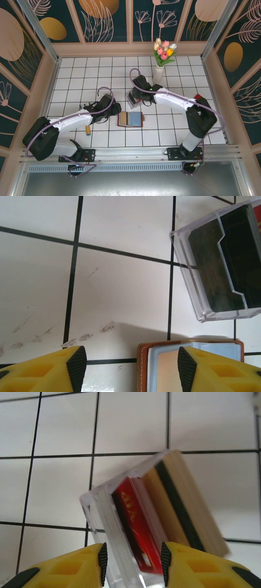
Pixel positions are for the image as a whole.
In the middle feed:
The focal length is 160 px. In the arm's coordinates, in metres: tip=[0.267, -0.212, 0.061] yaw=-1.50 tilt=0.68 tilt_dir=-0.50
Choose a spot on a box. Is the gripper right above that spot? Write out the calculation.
Box: pixel (195, 298)
Where the gripper would land: (107, 338)
Gap right in the picture ≈ 0.102 m
Gap up in the picture ≈ 0.038 m
Picture right, in the arm's axes = (cos(yaw), sin(yaw)) = (cos(-1.50), sin(-1.50)) = (0.071, -0.997)
Picture up, in the arm's axes = (-sin(yaw), cos(yaw)) = (0.997, 0.071)
Move = gap right · picture right + gap up · picture up = 0.102 · (0.071, -0.997) + 0.038 · (0.997, 0.071) = (0.045, -0.099) m
Target = tip + move = (0.267, -0.212) + (0.045, -0.099) = (0.312, -0.311) m
Distance to move = √(0.045² + (-0.099)²) = 0.109 m
Lined up (within 0.02 m)? 0.109 ≥ 0.02, so no
